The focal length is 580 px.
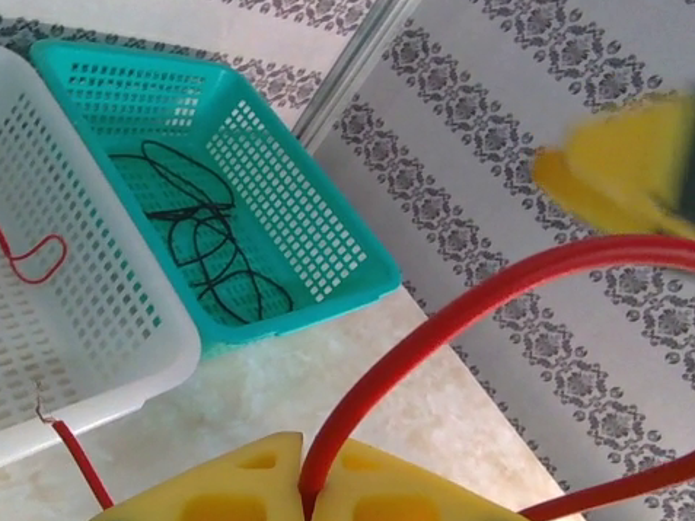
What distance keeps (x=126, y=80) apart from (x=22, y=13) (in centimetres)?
11.3

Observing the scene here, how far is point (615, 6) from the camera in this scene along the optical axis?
65.0 cm

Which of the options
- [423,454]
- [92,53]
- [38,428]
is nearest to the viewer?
[38,428]

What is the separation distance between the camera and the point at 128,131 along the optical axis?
634mm

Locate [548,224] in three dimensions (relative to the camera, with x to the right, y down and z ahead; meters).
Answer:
(0.248, -0.044, 0.729)

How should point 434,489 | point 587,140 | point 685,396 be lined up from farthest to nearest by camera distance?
point 685,396, point 587,140, point 434,489

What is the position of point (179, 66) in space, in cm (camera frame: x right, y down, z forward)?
(-18.7, -21.8, 62.6)

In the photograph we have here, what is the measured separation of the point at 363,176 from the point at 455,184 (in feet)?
0.508

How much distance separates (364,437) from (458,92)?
1.542ft

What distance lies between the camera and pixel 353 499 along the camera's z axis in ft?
0.232

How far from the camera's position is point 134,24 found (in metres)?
0.593

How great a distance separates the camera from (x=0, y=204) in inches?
18.36

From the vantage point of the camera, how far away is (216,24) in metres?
0.661

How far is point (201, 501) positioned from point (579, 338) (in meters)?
0.723

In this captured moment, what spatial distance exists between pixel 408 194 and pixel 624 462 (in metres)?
0.437

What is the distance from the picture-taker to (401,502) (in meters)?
0.072

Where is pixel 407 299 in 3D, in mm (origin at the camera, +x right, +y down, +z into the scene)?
(78, 51, 770)

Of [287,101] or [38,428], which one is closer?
[38,428]

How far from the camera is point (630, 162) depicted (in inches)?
7.30

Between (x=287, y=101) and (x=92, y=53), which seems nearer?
(x=92, y=53)

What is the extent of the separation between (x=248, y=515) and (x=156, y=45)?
659 mm

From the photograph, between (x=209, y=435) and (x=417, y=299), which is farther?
(x=417, y=299)

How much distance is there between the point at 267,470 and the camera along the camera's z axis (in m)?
0.077
